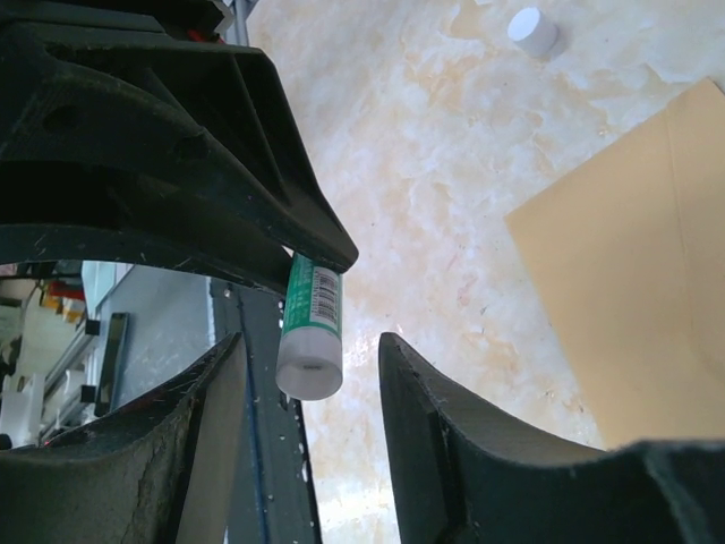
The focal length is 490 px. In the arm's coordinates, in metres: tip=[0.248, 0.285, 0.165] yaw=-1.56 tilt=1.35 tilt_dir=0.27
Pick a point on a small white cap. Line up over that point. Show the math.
Small white cap: at (534, 31)
Going straight down, the gripper lands at: (312, 342)
Offset right in the picture ≈ 0.036 m
Offset up in the picture ≈ 0.189 m
Picture right, in the arm's axes = (cos(yaw), sin(yaw)) = (cos(-1.56), sin(-1.56)) = (0.011, -1.000)
Picture up, in the arm's axes = (-sin(yaw), cos(yaw)) = (1.000, 0.011)
Move = offset right * picture right + offset up * picture up = 0.036 * (0.011, -1.000) + 0.189 * (1.000, 0.011) = (0.189, -0.034) m
Goal = tip + move = (0.248, 0.285) + (0.189, -0.034) = (0.437, 0.251) m
Length of the move = sqrt(0.189^2 + (-0.034)^2) = 0.192 m
Lined up already (within 0.02 m)? 0.192 >= 0.02, so no
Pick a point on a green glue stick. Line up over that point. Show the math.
Green glue stick: at (309, 348)
Going straight down, the gripper lands at: (312, 342)
Offset right in the picture ≈ 0.006 m
Offset up in the picture ≈ -0.003 m
Picture right, in the arm's axes = (cos(yaw), sin(yaw)) = (cos(-1.56), sin(-1.56)) = (0.011, -1.000)
Picture up, in the arm's axes = (-sin(yaw), cos(yaw)) = (1.000, 0.011)
Move = offset right * picture right + offset up * picture up = 0.006 * (0.011, -1.000) + (-0.003) * (1.000, 0.011) = (-0.003, -0.006) m
Goal = tip + move = (0.248, 0.285) + (-0.003, -0.006) = (0.245, 0.279) m
Length of the move = sqrt((-0.003)^2 + (-0.006)^2) = 0.007 m
Lined up already (within 0.02 m)? 0.007 < 0.02, so yes
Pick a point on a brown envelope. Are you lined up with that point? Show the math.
Brown envelope: at (659, 237)
Going straight down, the gripper lands at: (312, 342)
Offset right in the picture ≈ 0.065 m
Offset up in the picture ≈ 0.059 m
Picture right, in the arm's axes = (cos(yaw), sin(yaw)) = (cos(-1.56), sin(-1.56)) = (0.011, -1.000)
Picture up, in the arm's axes = (-sin(yaw), cos(yaw)) = (1.000, 0.011)
Move = offset right * picture right + offset up * picture up = 0.065 * (0.011, -1.000) + 0.059 * (1.000, 0.011) = (0.060, -0.064) m
Goal = tip + move = (0.248, 0.285) + (0.060, -0.064) = (0.308, 0.221) m
Length of the move = sqrt(0.060^2 + (-0.064)^2) = 0.088 m
Lined up (within 0.02 m)? 0.088 >= 0.02, so no
